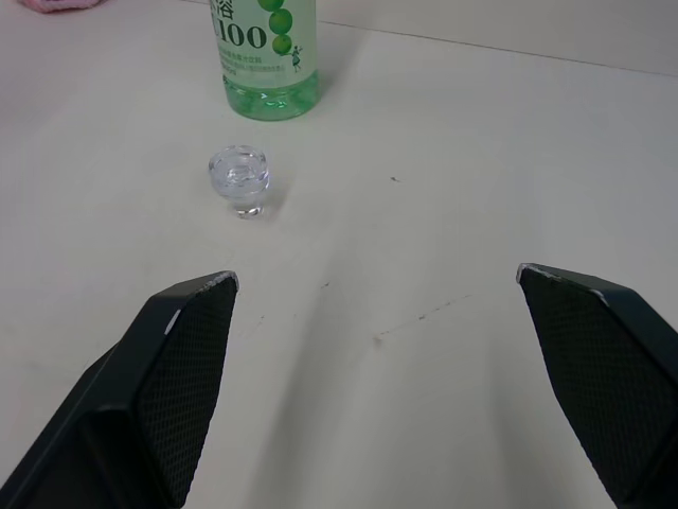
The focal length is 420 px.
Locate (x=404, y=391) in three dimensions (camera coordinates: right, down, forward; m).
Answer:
(0.024, 0.054, 0.160)

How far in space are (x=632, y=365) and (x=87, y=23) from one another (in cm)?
44.6

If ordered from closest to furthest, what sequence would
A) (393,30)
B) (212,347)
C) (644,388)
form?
1. (644,388)
2. (212,347)
3. (393,30)

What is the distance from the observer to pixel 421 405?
0.156 m

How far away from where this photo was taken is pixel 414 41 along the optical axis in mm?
345

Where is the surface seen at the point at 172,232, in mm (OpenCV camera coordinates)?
(-85, -8, 208)

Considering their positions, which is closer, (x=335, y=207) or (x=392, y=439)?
(x=392, y=439)

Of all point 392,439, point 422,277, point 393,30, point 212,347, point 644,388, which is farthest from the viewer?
point 393,30

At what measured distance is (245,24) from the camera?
0.742 ft

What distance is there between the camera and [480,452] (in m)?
0.140

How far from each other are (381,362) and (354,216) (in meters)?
0.080

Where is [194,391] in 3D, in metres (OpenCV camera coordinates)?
(-0.026, 0.025, 0.073)

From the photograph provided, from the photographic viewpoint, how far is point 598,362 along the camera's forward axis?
7.3cm

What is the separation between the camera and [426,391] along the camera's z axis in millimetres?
159

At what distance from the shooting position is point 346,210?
0.722ft

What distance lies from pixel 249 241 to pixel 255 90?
0.345 ft

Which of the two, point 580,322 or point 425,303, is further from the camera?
point 425,303

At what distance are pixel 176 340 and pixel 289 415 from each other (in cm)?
9.9

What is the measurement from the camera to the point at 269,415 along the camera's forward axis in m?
0.153

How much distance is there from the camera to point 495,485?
5.15 inches

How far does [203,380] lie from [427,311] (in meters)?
0.122
